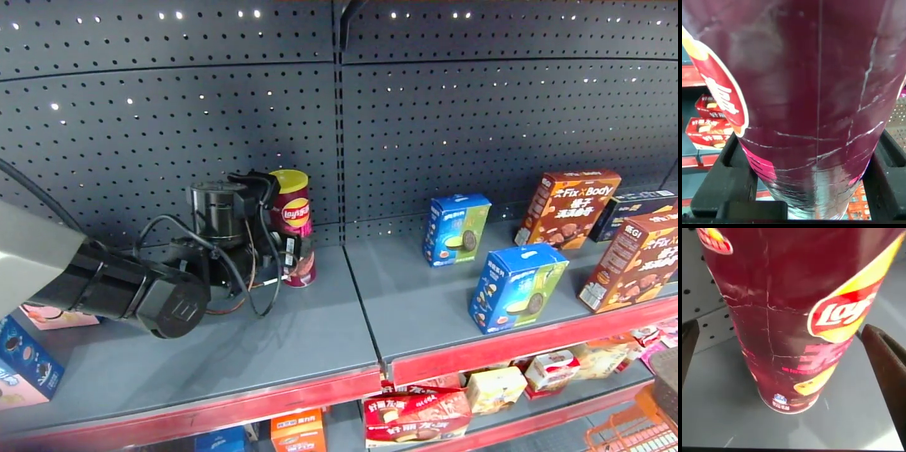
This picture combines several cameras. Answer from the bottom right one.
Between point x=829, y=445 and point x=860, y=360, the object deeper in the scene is point x=860, y=360.
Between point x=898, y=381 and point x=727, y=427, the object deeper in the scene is point x=727, y=427.
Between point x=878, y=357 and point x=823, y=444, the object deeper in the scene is point x=823, y=444.
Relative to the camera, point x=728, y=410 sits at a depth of 198 millimeters.
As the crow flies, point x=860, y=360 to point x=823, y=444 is 92 millimeters.
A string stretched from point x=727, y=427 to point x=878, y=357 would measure 149 millimeters.
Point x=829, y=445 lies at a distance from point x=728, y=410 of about 97 millimeters.
